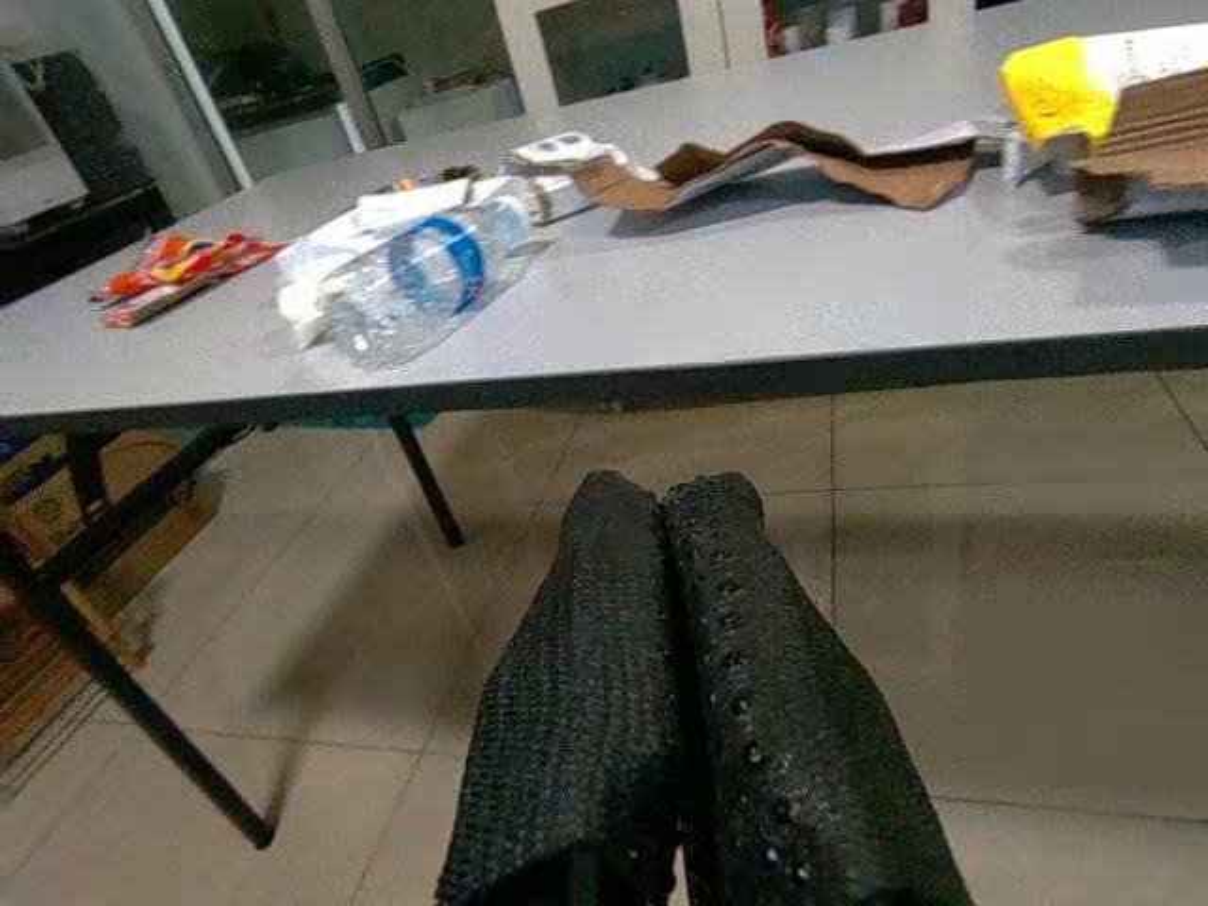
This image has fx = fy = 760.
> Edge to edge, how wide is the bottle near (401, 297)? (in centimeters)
5.9
